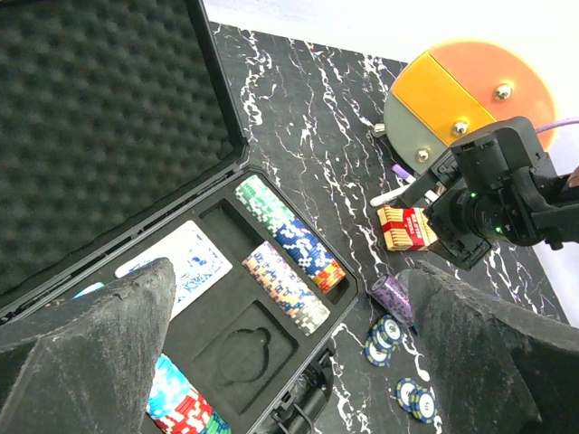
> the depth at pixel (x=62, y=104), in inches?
13.3
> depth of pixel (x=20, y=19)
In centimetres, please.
30.4
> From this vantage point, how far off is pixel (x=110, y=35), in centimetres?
35.7
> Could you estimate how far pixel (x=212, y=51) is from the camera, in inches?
16.6
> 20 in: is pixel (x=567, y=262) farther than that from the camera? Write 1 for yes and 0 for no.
1
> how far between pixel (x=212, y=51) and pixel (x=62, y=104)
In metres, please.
0.162
